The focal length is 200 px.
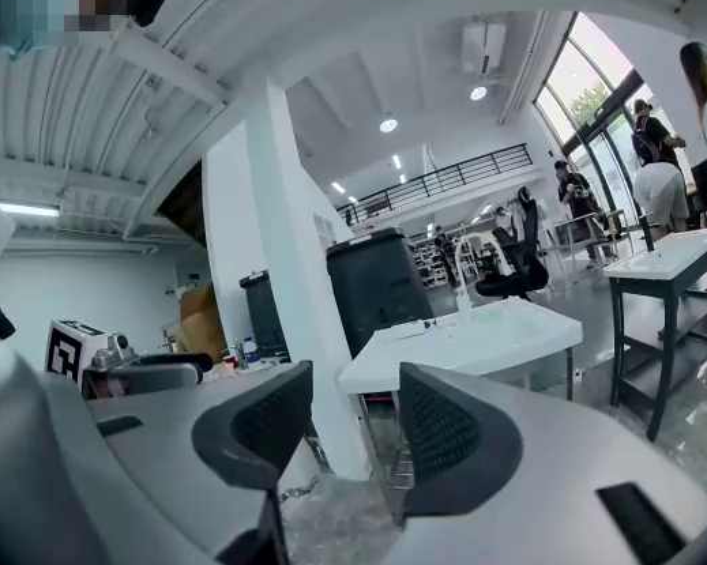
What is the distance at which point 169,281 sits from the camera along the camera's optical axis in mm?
3102

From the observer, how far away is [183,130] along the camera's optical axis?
1252 mm

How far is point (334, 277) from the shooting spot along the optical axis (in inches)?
49.84

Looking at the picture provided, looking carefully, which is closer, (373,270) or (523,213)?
(373,270)

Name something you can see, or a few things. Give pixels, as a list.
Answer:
- table [469,335]

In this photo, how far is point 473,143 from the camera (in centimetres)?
502.8

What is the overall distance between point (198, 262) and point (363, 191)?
205.69 inches

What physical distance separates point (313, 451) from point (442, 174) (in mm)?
6793

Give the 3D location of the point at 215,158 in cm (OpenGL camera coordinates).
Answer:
(-133.6, 117.6, -155.3)

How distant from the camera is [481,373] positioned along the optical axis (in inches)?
18.22

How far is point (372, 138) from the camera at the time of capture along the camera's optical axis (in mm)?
5544

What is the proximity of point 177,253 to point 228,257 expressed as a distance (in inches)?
117.73

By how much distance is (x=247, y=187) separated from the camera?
1835 millimetres

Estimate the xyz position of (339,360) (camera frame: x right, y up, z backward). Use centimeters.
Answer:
(-6.9, -39.8, -102.6)

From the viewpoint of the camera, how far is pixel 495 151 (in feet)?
15.857

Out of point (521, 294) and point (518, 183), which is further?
point (518, 183)

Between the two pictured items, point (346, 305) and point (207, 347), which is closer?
point (346, 305)

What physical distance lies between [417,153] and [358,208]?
103.44 inches
